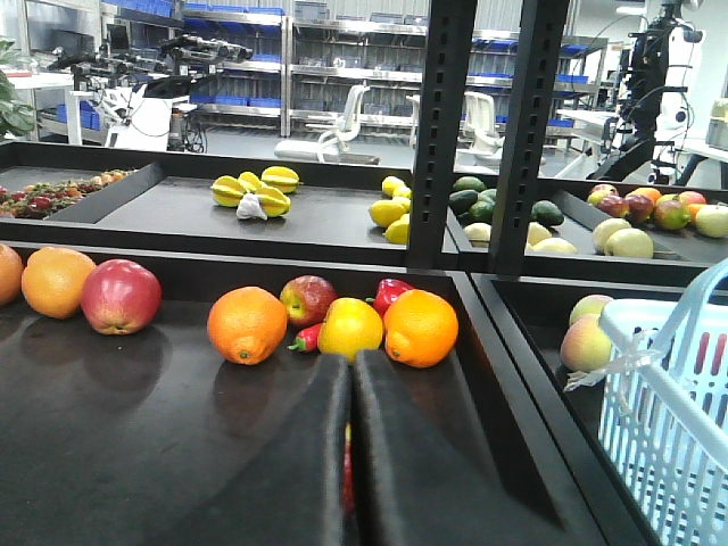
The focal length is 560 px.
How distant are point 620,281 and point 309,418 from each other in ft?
3.131

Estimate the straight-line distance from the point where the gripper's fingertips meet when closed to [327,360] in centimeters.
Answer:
7.2

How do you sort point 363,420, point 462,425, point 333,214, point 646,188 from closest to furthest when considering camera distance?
1. point 363,420
2. point 462,425
3. point 333,214
4. point 646,188

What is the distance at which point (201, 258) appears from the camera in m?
0.827

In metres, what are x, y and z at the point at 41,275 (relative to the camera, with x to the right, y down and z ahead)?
(-0.398, 0.033, 0.733)

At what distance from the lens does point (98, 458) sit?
0.514 meters

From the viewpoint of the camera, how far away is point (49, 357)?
674mm

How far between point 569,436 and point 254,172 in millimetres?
1248

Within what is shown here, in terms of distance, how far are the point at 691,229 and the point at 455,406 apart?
1109mm

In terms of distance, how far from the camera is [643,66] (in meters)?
2.326

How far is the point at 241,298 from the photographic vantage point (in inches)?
26.41

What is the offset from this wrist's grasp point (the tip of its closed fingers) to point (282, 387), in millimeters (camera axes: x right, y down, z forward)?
(-77, 127, 524)

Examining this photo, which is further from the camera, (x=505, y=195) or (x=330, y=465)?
(x=505, y=195)

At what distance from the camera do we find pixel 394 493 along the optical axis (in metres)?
0.073

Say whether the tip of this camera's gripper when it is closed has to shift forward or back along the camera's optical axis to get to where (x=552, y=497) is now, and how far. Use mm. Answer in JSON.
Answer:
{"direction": "forward", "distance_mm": 294}

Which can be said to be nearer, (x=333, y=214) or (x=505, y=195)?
(x=505, y=195)

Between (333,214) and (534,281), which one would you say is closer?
(534,281)

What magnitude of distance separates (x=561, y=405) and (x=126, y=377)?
18.31 inches

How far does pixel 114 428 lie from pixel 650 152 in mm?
2365

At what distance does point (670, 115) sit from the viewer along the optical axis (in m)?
2.200

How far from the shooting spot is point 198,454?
1.735ft

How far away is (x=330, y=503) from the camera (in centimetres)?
7.0

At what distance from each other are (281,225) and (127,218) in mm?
325

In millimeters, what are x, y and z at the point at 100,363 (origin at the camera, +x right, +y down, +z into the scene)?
(-293, 133, 668)

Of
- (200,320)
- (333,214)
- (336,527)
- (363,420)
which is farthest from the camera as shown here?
(333,214)

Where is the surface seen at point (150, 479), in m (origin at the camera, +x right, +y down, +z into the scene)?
(-0.173, 0.200, 0.494)

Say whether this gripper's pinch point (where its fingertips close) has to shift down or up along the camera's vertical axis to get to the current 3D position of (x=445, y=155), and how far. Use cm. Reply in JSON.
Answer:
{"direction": "up", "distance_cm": 16.7}
